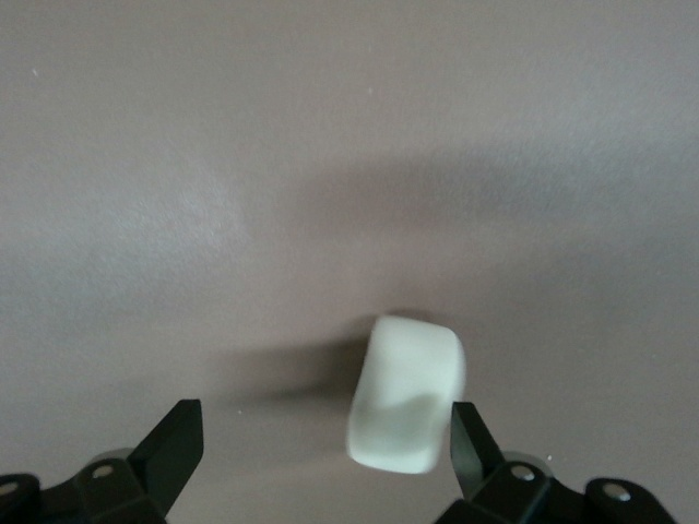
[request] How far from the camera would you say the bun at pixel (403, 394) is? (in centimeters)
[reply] 16.8
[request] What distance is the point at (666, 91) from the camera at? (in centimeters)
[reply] 18.4
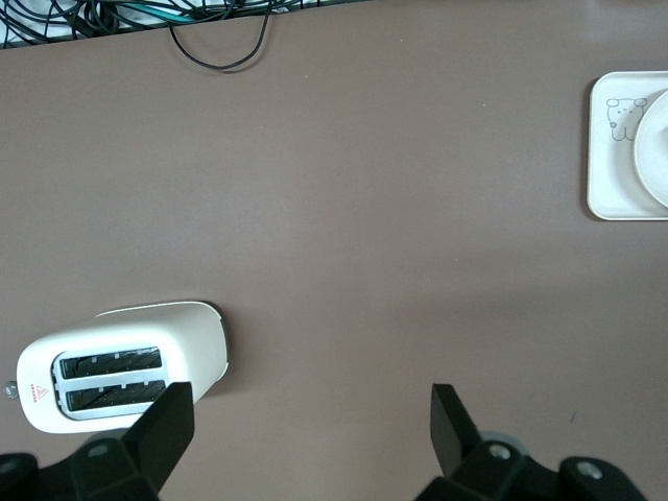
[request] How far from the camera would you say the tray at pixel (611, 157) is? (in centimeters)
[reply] 61.5
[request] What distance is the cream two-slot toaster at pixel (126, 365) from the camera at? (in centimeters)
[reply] 51.9
